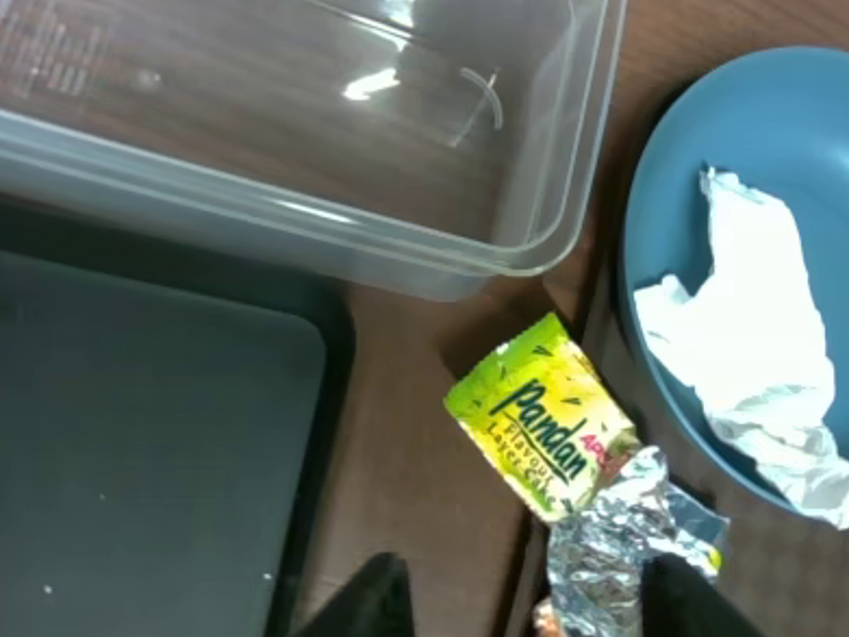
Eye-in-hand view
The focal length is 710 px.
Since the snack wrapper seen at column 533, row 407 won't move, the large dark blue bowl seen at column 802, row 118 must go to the left in the image to meet it.
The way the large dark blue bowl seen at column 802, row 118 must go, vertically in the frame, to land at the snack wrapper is down.
